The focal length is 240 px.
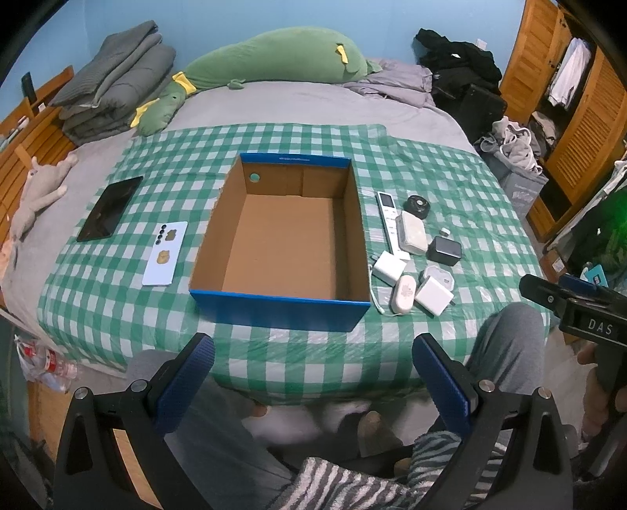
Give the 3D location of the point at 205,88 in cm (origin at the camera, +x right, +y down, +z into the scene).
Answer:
(-51.9, -85.4, 85.5)

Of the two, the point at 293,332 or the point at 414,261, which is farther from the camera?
the point at 414,261

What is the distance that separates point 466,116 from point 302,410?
143.1 centimetres

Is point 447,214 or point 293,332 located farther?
point 447,214

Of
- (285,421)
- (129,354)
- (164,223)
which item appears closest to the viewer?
(129,354)

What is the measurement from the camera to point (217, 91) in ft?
2.788

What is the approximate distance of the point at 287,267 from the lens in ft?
1.410

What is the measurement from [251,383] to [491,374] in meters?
0.400

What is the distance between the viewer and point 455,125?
0.806 metres

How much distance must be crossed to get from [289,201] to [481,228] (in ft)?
1.614

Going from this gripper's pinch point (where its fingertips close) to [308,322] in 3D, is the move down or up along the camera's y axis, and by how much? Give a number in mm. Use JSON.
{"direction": "down", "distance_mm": 47}

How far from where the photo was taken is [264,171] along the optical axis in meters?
0.470

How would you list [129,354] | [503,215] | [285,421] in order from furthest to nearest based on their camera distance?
[285,421]
[503,215]
[129,354]

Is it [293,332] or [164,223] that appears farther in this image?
[164,223]

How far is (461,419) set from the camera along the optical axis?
0.060 meters

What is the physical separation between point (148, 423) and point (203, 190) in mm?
574

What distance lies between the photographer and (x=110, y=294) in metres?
0.364

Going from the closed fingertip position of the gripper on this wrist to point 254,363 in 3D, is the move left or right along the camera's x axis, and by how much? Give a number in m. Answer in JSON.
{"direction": "left", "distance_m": 0.089}

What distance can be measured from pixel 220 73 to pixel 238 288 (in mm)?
1068

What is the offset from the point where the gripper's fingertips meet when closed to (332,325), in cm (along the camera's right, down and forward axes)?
(3.1, 5.5, 21.6)

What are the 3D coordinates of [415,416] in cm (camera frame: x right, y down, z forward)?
(36.8, 53.6, 67.3)

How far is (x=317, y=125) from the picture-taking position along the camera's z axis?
0.694 metres

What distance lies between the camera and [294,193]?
0.521 m

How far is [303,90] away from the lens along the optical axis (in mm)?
848

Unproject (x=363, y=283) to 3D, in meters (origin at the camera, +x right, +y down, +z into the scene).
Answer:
(0.070, 0.025, 0.325)

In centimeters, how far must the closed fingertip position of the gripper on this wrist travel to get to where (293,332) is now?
24.8

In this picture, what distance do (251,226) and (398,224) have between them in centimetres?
30.4
